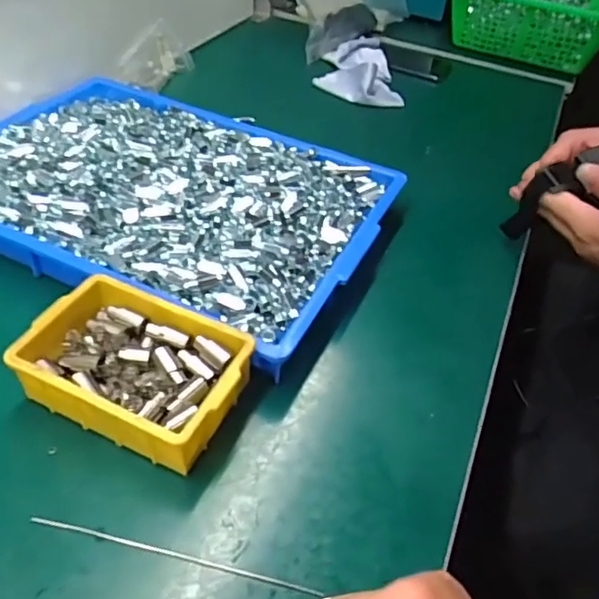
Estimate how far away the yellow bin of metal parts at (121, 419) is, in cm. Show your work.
Opposite edges: (36, 318), (228, 414)
True span ≈ 16.1 cm
Span in the image = √((228 − 36)² + (414 − 318)²) = 215 px
Focal length ≈ 560 px
Distance from the camera = focal length × true span ÷ span in the image = 560 × 16.1 ÷ 215 = 41.9 cm
